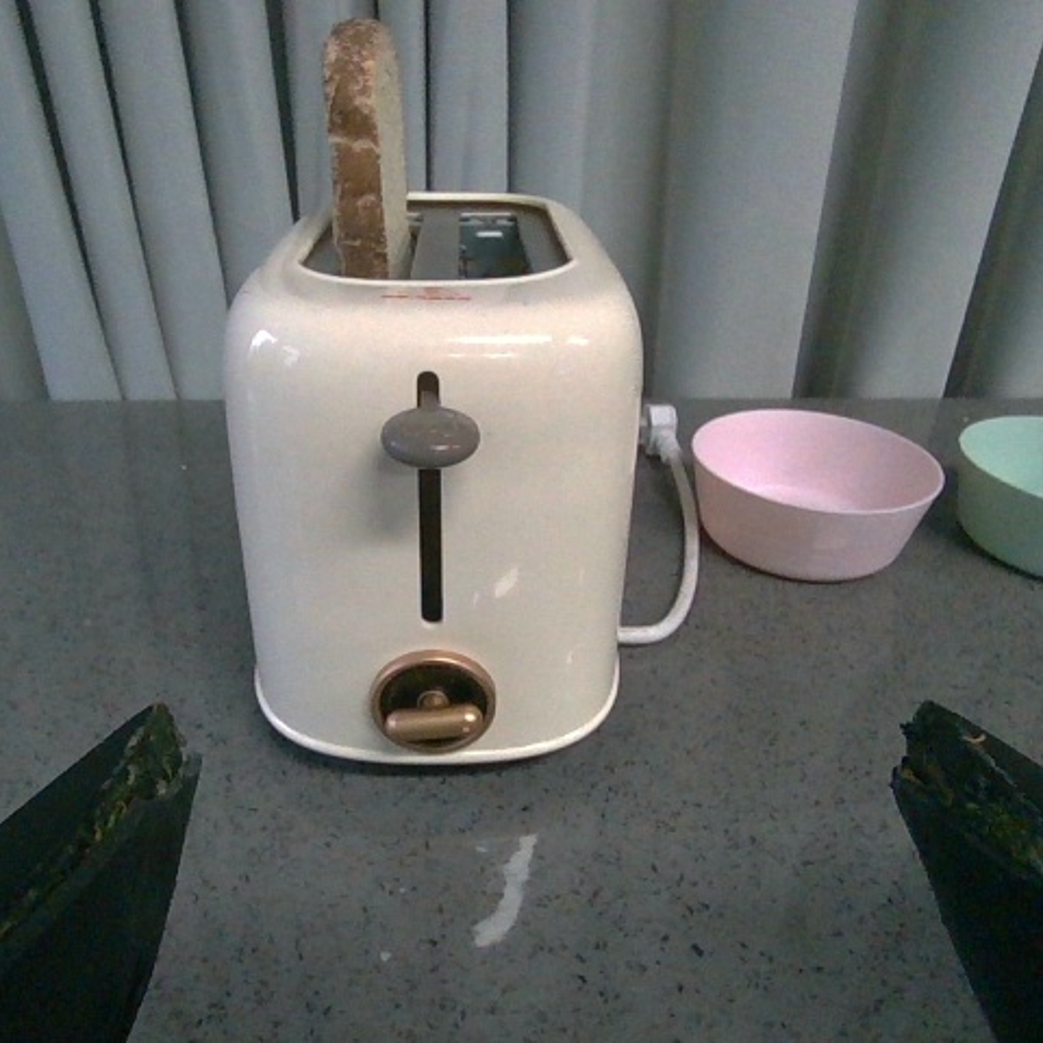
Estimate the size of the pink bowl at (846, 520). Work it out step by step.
Real size ~ 10.0 cm
Edges: (696, 477), (921, 514)
Size in pixels = sqrt((921 - 696)**2 + (514 - 477)**2) = 228 px
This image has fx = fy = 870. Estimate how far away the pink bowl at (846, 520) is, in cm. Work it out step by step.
Depth = focal length * real size / size in pixels = 870 * 10.0 / 228 = 38.2 cm
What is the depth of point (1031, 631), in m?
0.378
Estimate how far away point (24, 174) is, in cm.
52.8
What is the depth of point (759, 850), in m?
0.275
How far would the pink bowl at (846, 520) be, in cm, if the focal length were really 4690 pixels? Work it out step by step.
Depth = focal length * real size / size in pixels = 4690 * 10.0 / 228 = 205.7 cm
